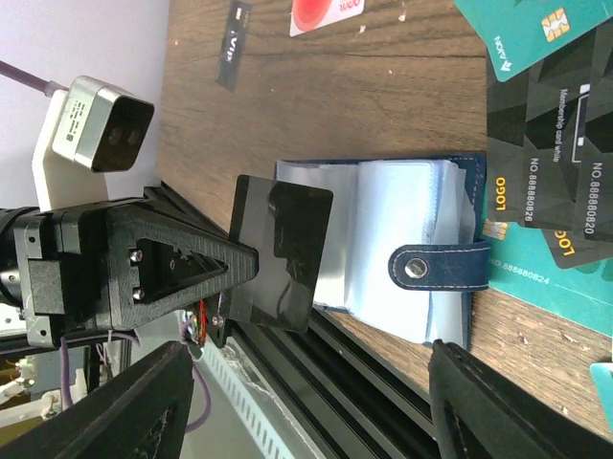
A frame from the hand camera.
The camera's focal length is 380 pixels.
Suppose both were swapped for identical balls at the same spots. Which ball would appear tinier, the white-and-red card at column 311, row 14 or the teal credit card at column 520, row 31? the white-and-red card
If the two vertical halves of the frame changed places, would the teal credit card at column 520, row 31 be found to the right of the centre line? no
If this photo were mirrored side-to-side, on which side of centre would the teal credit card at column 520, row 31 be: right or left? left
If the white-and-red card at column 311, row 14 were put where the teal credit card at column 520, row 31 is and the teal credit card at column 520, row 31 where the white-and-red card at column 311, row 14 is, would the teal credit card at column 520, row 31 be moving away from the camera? yes
